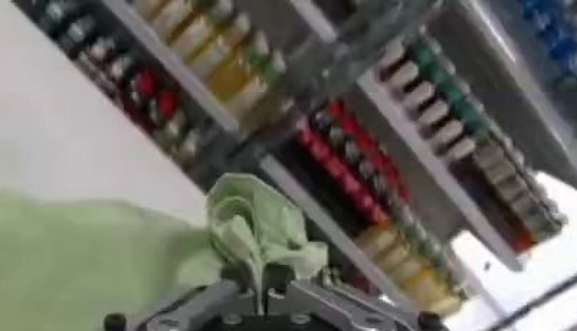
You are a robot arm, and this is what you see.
Input: From the camera, how far is pixel (445, 147)? Report lengths in cm. Round it. Say it as you would aloud.
Output: One hundred forty-nine centimetres.
Input: In this photo, does pixel (405, 22) lie less than 90 centimetres from the point the shot was taken from?
Output: No.
Input: Pixel (212, 30) and pixel (515, 315): how much farther off is the second one? Report lengths in cm. Round it. Say it as you would aloud.
Output: Thirty-four centimetres.
Input: What depth does the camera see pixel (560, 23) at? Report lengths in cm. Round it. Say it as you would aloud.
Output: One hundred forty centimetres.
Input: Pixel (405, 22) and pixel (144, 130): distance? Report lengths in cm. Round it. Say it as you would aloud.
Output: Seventy-two centimetres.
Input: From the camera's point of view, is pixel (144, 130) more than 60 centimetres away?
Output: Yes.
Input: Could you work out the distance between pixel (212, 30) and pixel (445, 147)? Report lengths in cm. Round it. Say it as you would aloud.
Output: Seventy-seven centimetres.
